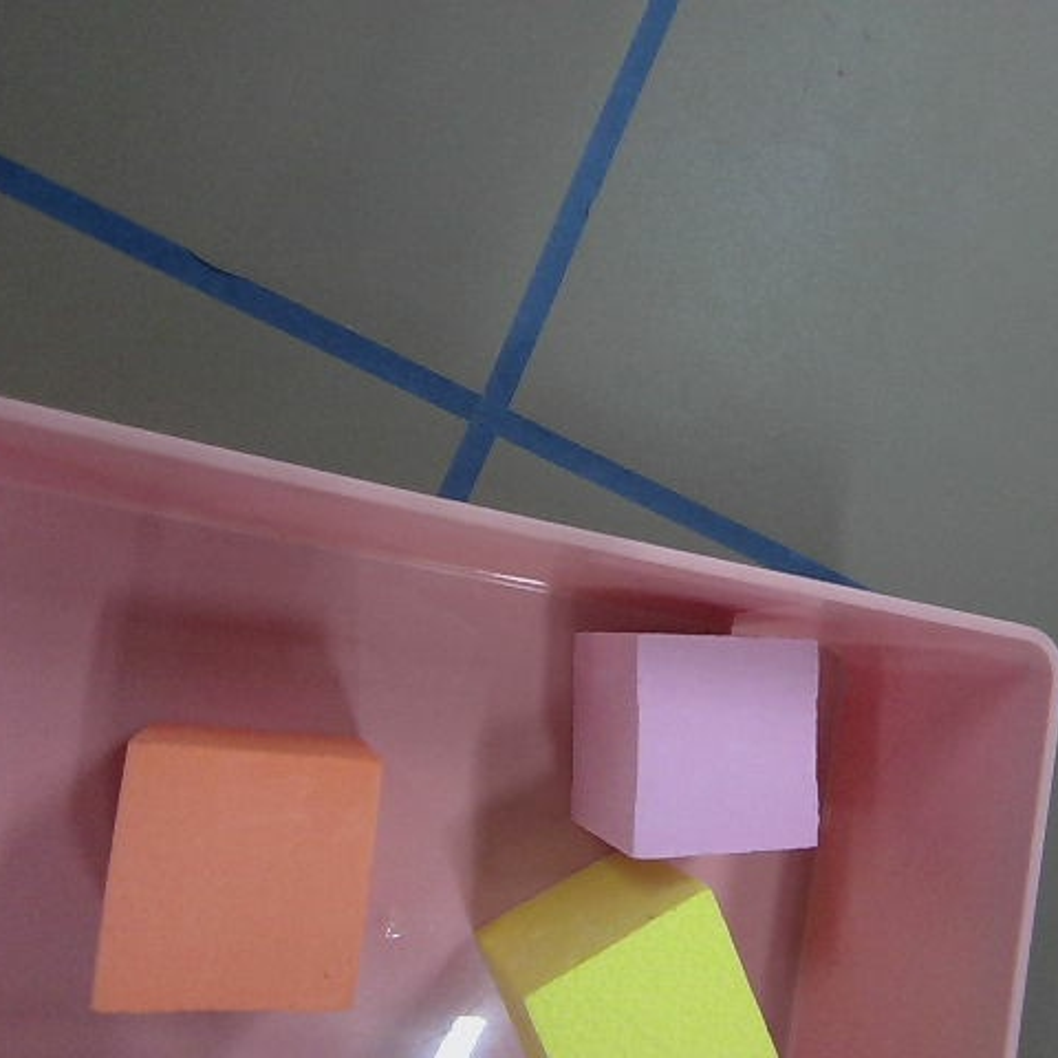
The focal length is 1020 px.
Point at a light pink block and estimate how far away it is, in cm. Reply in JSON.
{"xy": [693, 726], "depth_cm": 29.7}
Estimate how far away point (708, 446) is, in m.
0.38
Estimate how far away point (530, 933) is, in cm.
31.2
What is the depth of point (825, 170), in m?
0.40
